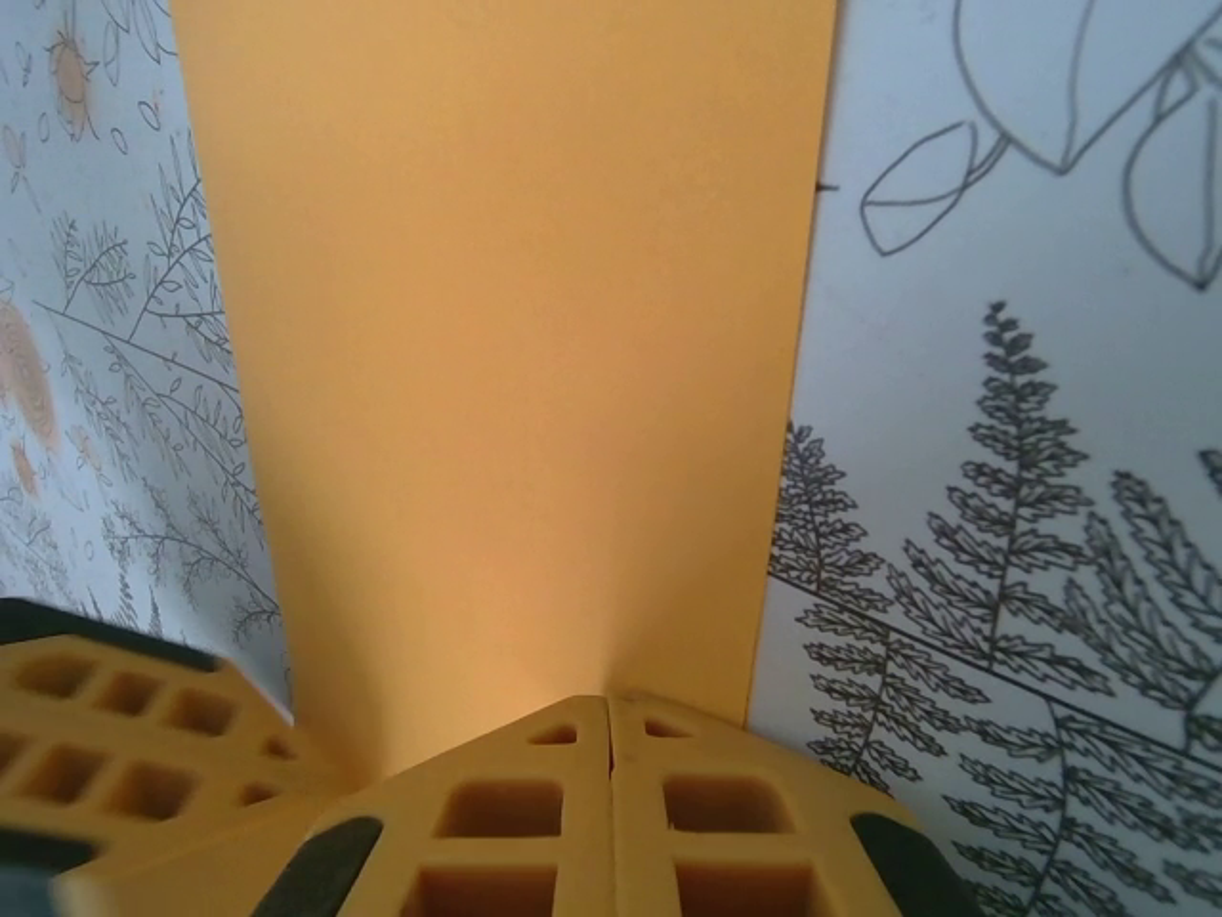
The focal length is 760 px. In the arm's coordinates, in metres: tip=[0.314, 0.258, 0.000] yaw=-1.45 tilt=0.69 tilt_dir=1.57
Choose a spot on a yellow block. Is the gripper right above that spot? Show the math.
Yellow block: pixel (510, 228)
Spot straight below the gripper: (617, 731)
Offset right in the image ~ -0.014 m
Offset up in the image ~ 0.060 m
Image right, in the arm's axes = (cos(yaw), sin(yaw)) = (cos(-1.45), sin(-1.45)) = (0.121, -0.993)
Image up, in the arm's axes = (-sin(yaw), cos(yaw)) = (0.993, 0.121)
Move = offset right * image right + offset up * image up = -0.014 * (0.121, -0.993) + 0.060 * (0.993, 0.121) = (0.058, 0.021) m
New position = tip + move = (0.314, 0.258) + (0.058, 0.021) = (0.372, 0.279) m
Distance to move = sqrt(0.058**2 + 0.021**2) = 0.062 m
Lined up (within 0.02 m)? 0.062 >= 0.02, so no
